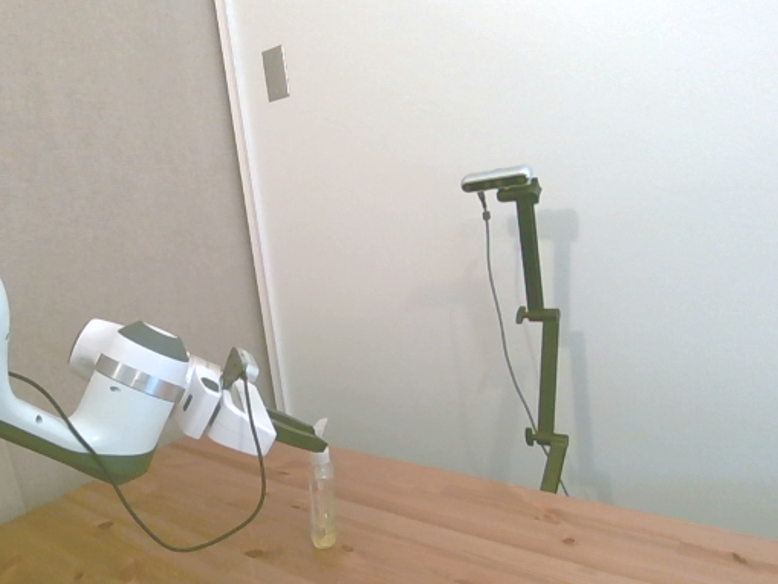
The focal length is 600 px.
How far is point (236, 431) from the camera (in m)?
0.719
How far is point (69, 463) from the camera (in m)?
0.622
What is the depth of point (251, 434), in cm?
72.2
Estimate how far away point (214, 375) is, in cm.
76.7
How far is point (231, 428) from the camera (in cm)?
71.8
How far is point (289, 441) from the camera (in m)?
0.817
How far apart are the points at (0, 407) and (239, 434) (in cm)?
26.8
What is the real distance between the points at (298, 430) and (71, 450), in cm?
31.1
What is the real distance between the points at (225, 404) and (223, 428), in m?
0.029
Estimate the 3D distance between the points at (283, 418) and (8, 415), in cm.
37.9
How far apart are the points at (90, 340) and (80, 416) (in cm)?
10.2
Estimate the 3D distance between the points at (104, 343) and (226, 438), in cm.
17.9
